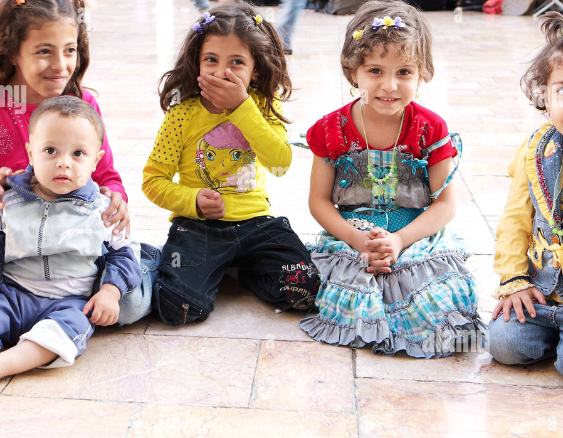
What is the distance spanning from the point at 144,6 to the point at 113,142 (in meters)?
8.18

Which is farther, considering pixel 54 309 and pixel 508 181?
pixel 508 181

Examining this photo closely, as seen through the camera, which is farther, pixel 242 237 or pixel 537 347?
pixel 242 237

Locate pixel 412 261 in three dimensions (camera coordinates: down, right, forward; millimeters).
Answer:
(125, 387, 2384)

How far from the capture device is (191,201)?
100 inches

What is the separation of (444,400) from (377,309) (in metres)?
0.38

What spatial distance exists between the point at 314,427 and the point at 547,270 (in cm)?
80

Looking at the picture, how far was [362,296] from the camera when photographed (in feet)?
7.61

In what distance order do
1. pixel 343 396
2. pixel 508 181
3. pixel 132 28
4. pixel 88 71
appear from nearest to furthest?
pixel 343 396 → pixel 508 181 → pixel 88 71 → pixel 132 28

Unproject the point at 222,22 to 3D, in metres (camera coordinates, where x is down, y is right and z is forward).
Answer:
(-0.61, -0.18, 2.47)

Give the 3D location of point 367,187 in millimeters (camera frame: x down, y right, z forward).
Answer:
(-97, 270, 2514)

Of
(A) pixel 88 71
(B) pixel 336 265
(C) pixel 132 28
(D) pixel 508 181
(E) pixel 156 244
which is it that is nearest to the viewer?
(B) pixel 336 265

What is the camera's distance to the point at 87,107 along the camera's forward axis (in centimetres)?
221

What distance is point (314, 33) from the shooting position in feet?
30.1

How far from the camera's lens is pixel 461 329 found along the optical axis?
2.26 m

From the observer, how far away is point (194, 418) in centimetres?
190

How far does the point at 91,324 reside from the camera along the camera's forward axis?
7.26ft

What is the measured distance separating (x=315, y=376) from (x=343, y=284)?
0.35 m

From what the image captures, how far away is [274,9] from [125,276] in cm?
952

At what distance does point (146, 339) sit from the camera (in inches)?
91.1

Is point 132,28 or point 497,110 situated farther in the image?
point 132,28

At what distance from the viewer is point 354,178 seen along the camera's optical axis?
2515 millimetres

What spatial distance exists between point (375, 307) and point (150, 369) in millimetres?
657
